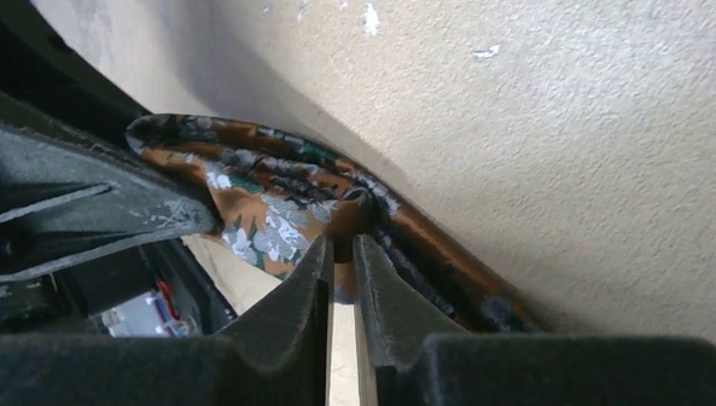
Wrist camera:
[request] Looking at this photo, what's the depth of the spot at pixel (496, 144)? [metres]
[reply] 0.116
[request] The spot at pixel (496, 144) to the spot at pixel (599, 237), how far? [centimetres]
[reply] 2.9
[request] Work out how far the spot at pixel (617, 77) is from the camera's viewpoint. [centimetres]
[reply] 9.0
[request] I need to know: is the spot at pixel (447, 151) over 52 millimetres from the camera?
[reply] Yep
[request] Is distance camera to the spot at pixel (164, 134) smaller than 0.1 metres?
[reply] Nope
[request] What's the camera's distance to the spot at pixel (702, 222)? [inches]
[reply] 3.5
